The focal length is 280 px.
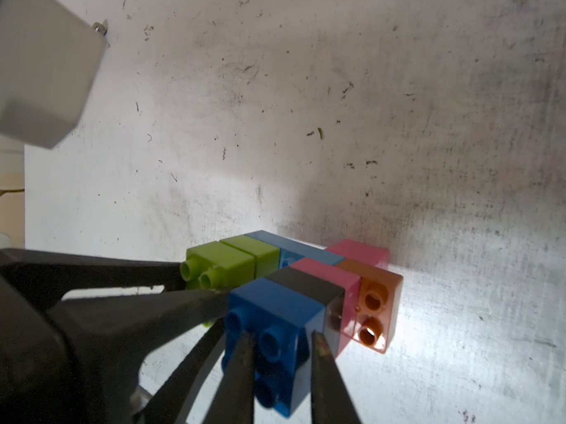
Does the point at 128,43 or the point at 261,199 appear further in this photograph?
the point at 128,43

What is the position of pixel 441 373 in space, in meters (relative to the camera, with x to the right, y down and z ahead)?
(0.099, 0.093, 0.178)

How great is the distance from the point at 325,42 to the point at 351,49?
22 mm

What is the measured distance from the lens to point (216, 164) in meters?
0.26

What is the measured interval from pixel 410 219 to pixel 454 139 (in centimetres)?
5.2

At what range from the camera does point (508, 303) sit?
0.517 feet

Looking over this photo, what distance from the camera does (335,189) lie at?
0.20m

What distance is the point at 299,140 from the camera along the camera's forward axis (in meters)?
0.21

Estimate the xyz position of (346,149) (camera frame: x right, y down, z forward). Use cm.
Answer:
(4.6, -4.2, 19.7)

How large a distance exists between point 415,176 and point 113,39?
385 millimetres

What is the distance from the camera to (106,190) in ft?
1.18

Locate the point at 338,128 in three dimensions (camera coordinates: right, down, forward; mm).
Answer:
(41, -57, 198)

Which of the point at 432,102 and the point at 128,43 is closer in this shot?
the point at 432,102

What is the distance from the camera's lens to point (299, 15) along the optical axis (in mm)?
208

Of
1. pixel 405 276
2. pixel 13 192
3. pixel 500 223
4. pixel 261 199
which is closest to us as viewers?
pixel 500 223

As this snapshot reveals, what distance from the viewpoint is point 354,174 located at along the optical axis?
19.5cm

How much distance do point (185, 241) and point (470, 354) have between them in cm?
24.6

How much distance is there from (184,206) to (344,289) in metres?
0.21

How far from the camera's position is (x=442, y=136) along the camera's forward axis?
0.17 m

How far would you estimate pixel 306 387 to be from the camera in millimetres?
101

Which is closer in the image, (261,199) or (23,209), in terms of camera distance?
(261,199)

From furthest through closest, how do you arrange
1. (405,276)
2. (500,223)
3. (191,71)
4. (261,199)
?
(191,71)
(261,199)
(405,276)
(500,223)

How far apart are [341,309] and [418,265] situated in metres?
0.09
